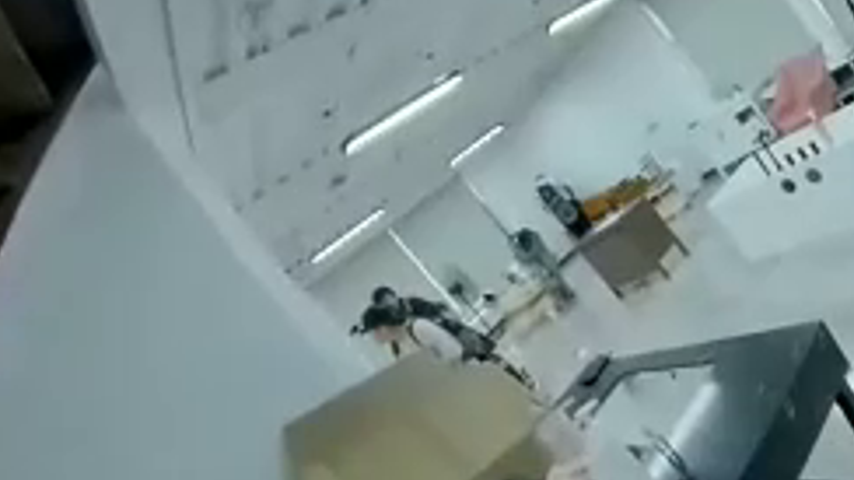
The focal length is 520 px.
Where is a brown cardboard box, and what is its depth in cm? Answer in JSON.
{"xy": [404, 457], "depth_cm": 113.4}
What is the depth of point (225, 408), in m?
1.486
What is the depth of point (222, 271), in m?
1.575
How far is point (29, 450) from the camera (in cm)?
115.8
